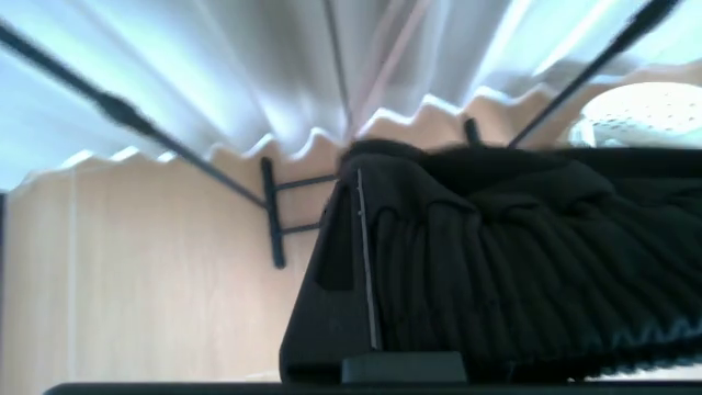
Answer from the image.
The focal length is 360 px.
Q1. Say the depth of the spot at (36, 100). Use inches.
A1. 35.4

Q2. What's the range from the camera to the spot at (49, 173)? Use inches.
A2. 55.1

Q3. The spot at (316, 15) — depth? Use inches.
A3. 26.9

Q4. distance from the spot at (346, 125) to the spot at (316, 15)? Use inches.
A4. 19.8

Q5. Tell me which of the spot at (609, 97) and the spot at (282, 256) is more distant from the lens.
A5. spot at (282, 256)

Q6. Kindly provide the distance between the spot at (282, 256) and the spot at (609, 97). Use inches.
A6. 43.2

